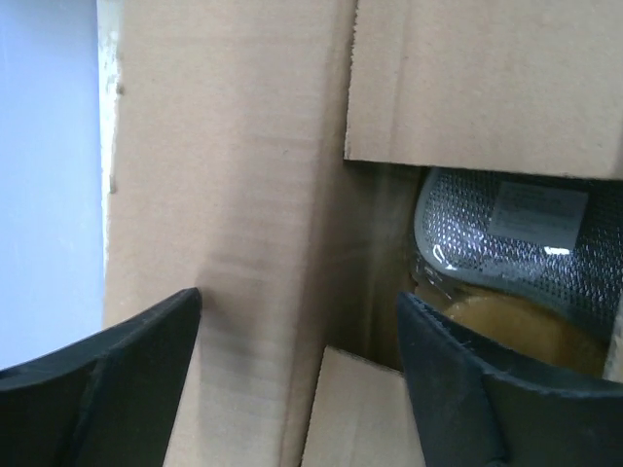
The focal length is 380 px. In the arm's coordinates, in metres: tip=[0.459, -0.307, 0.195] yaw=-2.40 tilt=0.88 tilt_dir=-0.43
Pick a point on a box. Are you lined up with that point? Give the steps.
Box: pixel (238, 201)
Spot straight below the gripper: (296, 299)
Offset right in the image ≈ -0.017 m
Offset up in the image ≈ 0.037 m
Image right, in the arm's axes = (cos(yaw), sin(yaw)) = (cos(-2.40), sin(-2.40)) = (-0.737, -0.675)
Image up, in the arm's axes = (-sin(yaw), cos(yaw)) = (0.675, -0.737)
Move = offset right * image right + offset up * image up = -0.017 * (-0.737, -0.675) + 0.037 * (0.675, -0.737) = (0.038, -0.016) m
Goal = tip + move = (0.459, -0.307) + (0.038, -0.016) = (0.497, -0.323) m
Distance to move = sqrt(0.038^2 + (-0.016)^2) = 0.041 m
Lined up (within 0.02 m)? 0.041 >= 0.02, so no
